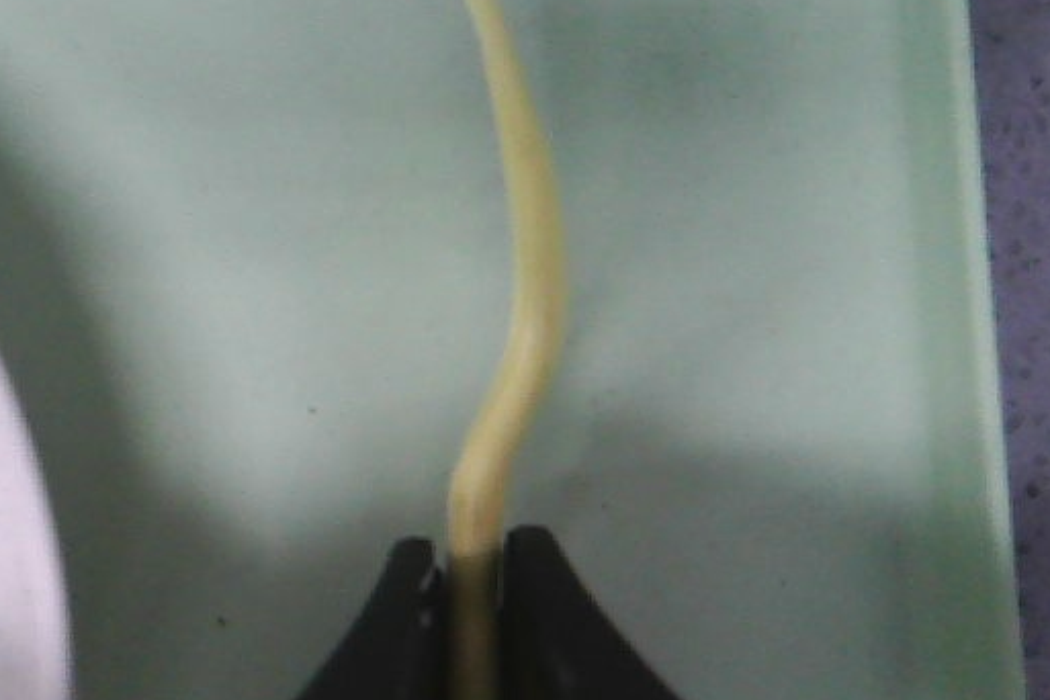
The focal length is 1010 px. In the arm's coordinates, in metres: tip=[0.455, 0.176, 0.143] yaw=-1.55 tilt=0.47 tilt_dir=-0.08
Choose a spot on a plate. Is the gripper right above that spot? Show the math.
Plate: at (177, 105)
Where the gripper would land: (490, 613)
Gap right in the picture ≈ -0.041 m
Gap up in the picture ≈ 0.067 m
Picture right, in the arm's axes = (cos(yaw), sin(yaw)) = (cos(-1.55), sin(-1.55)) = (0.021, -1.000)
Picture up, in the arm's axes = (-sin(yaw), cos(yaw)) = (1.000, 0.021)
Move = gap right × picture right + gap up × picture up = -0.041 × (0.021, -1.000) + 0.067 × (1.000, 0.021) = (0.066, 0.042) m
New position = tip + move = (0.455, 0.176) + (0.066, 0.042) = (0.521, 0.218) m
Distance to move = √(0.066² + 0.042²) = 0.078 m
Lined up (within 0.02 m)? 0.078 ≥ 0.02, so no
